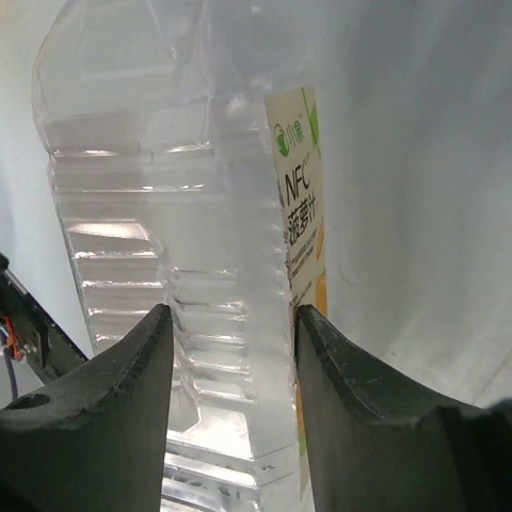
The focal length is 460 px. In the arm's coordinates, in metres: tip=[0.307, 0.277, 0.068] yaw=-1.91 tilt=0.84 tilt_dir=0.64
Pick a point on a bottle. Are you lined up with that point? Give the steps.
Bottle: pixel (157, 69)
Spot straight below the gripper: (236, 311)
Offset right in the image ≈ -0.022 m
Offset up in the image ≈ 0.073 m
Image right, in the arm's axes = (cos(yaw), sin(yaw)) = (cos(-1.91), sin(-1.91)) = (-0.333, -0.943)
Image up, in the arm's axes = (-sin(yaw), cos(yaw)) = (0.943, -0.333)
Move = offset right * image right + offset up * image up = -0.022 * (-0.333, -0.943) + 0.073 * (0.943, -0.333) = (0.076, -0.004) m
New position = tip + move = (0.307, 0.277) + (0.076, -0.004) = (0.383, 0.273) m
Length of the move = sqrt(0.076^2 + (-0.004)^2) = 0.076 m
Lined up (within 0.02 m)? 0.076 >= 0.02, so no
